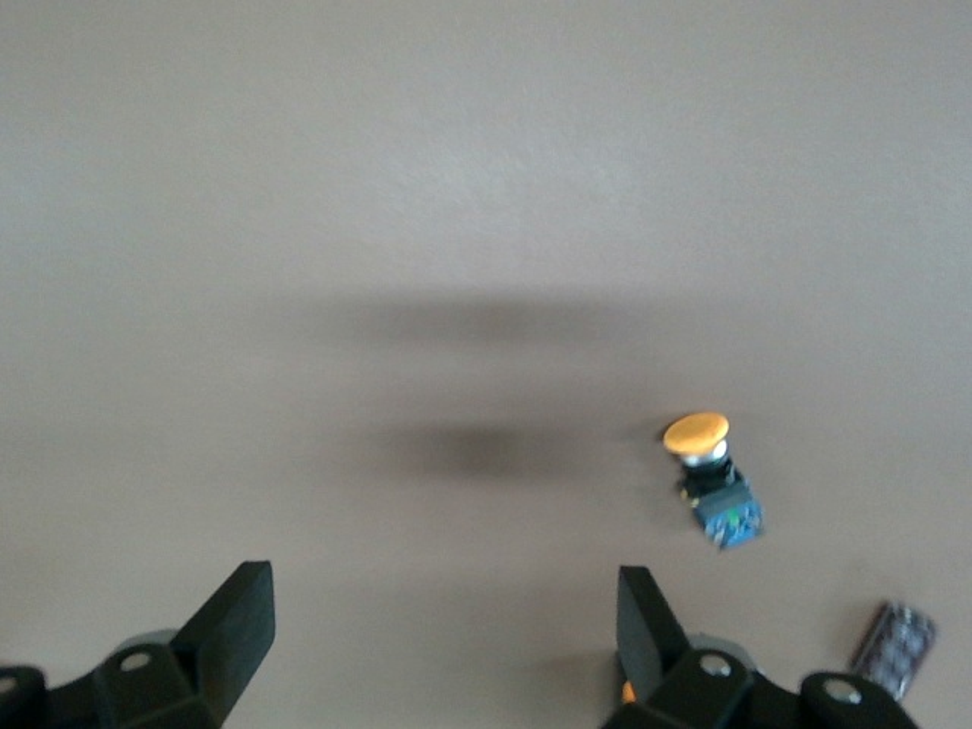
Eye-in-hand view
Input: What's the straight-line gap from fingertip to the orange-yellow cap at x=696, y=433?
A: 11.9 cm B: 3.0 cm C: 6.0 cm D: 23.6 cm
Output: D
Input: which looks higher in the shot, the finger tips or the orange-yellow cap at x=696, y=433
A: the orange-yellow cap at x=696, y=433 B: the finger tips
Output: A
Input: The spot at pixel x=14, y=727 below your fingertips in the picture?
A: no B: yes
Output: B
